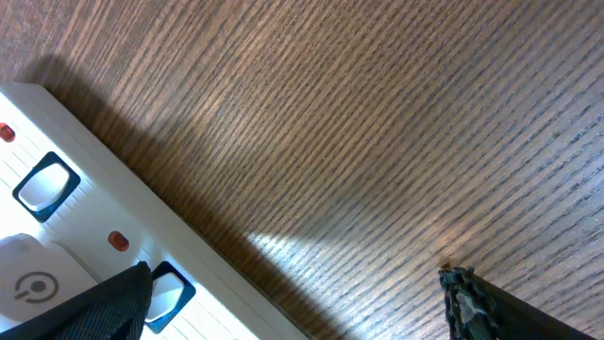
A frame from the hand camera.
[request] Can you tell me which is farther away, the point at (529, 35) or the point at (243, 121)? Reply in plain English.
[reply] The point at (243, 121) lies farther out.
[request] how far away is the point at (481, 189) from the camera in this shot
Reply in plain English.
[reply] That's 93 mm.
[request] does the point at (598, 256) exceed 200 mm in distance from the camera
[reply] no
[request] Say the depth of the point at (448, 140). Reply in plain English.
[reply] About 92 mm.
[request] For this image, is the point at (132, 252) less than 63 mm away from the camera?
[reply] no
